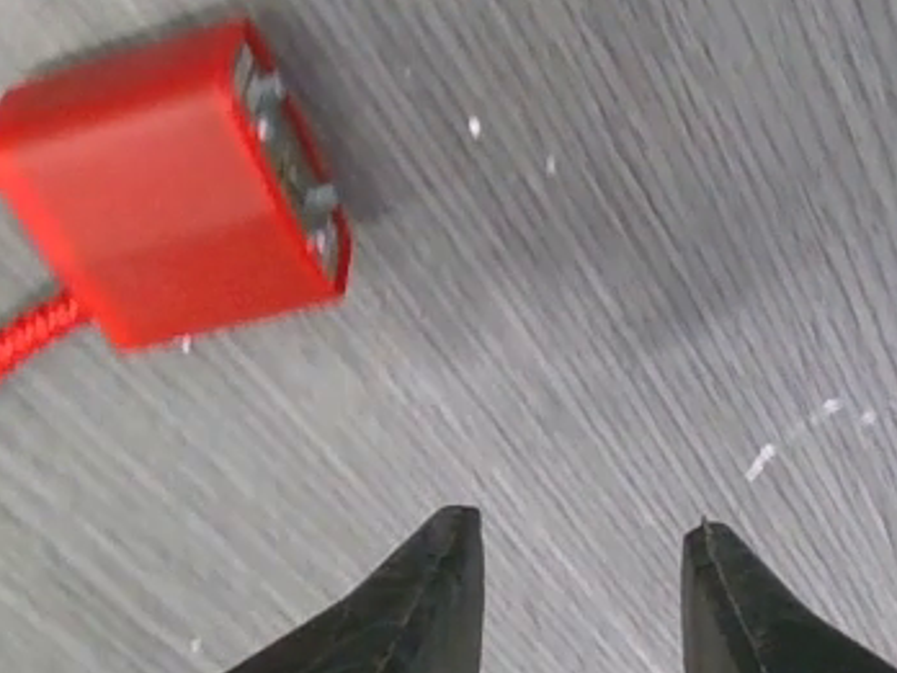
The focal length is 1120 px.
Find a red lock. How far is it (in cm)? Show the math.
Pixel: (150, 158)
Endpoints: (119, 54), (210, 327)
Size in pixels = √((210 - 119)² + (327 - 54)²) = 288 px
Real size ≈ 3.3 cm
Distance = focal length × real size / size in pixels = 1120 × 3.3 / 288 = 12.8 cm
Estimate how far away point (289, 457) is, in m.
0.18
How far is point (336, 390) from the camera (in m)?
0.17
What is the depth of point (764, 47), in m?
0.15
